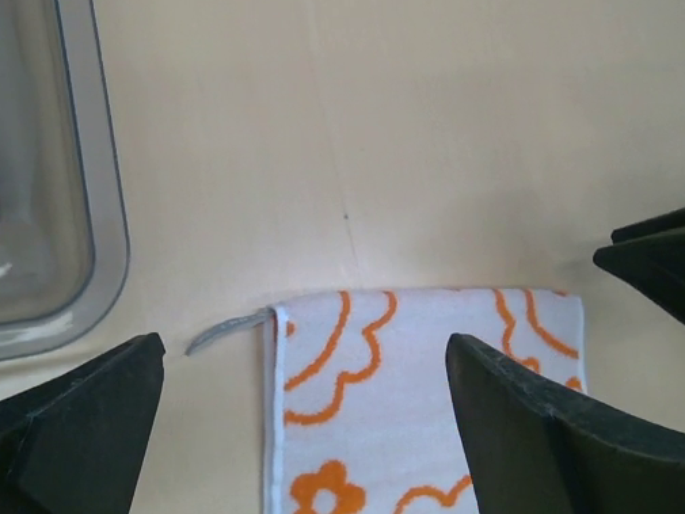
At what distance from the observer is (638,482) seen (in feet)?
0.197

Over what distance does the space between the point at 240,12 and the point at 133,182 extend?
14.4cm

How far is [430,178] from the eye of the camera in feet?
1.308

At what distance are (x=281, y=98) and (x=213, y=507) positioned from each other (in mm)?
264

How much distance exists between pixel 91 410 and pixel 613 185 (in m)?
0.479

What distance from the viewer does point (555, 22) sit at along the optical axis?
48.9 cm

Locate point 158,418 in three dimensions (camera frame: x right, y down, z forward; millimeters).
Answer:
(-105, 92, 293)

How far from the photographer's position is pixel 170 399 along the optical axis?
0.977ft

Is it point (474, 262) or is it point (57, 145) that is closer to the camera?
point (57, 145)

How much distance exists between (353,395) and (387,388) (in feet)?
0.082

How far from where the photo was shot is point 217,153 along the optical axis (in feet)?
1.116

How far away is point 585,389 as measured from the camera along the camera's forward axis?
0.412 metres

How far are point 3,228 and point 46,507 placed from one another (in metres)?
0.247

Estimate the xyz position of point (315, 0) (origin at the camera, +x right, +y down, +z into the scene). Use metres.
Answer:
(-0.020, -0.186, 0.395)

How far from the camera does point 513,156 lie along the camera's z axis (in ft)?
1.426

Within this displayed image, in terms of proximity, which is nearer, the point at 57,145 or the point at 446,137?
the point at 57,145

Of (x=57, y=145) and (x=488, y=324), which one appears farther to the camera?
(x=488, y=324)

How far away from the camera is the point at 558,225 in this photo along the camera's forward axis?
0.438 meters

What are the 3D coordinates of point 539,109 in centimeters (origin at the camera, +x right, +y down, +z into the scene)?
(16.5, -12.4, 45.8)

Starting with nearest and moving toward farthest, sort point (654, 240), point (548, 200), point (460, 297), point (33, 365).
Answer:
point (33, 365), point (654, 240), point (460, 297), point (548, 200)

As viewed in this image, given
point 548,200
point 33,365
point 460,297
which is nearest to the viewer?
point 33,365

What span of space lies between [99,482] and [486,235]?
1.141ft

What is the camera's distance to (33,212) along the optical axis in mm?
290
